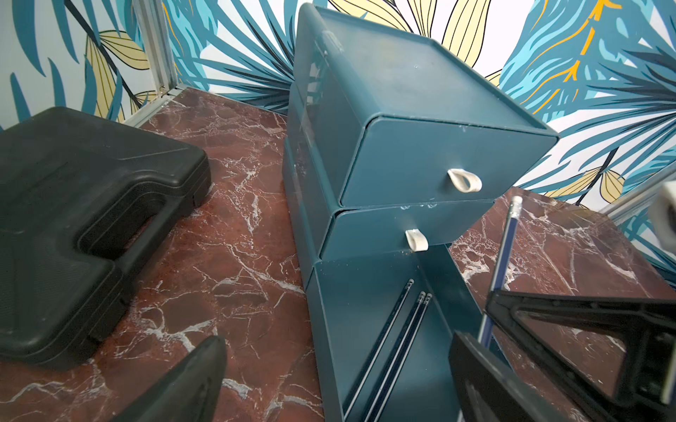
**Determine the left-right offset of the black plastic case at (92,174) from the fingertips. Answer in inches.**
For the black plastic case at (92,174): 10 in left.

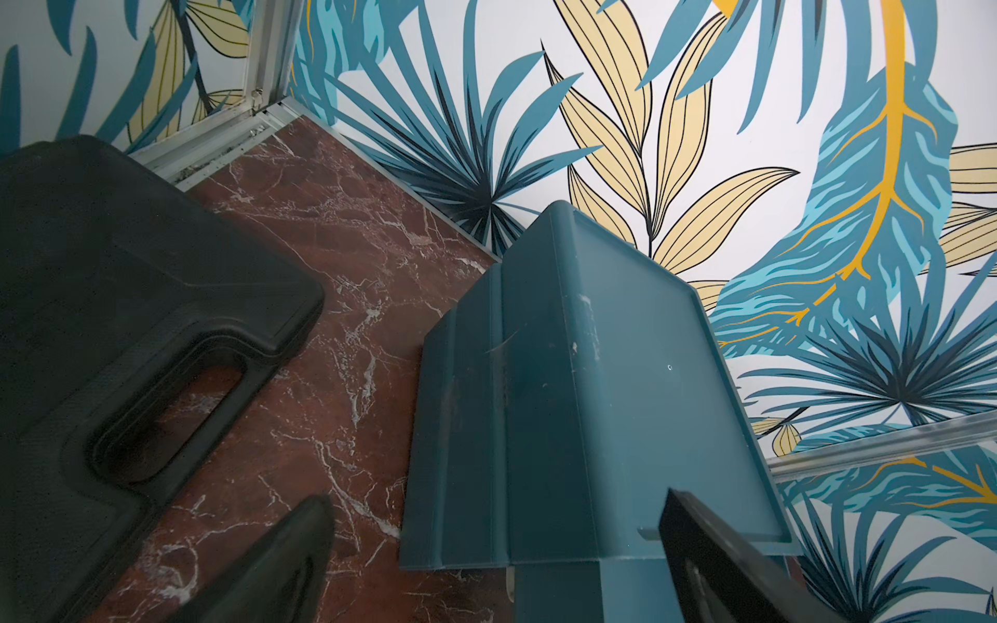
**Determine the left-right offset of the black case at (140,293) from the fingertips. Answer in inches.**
For the black case at (140,293): 9 in left.

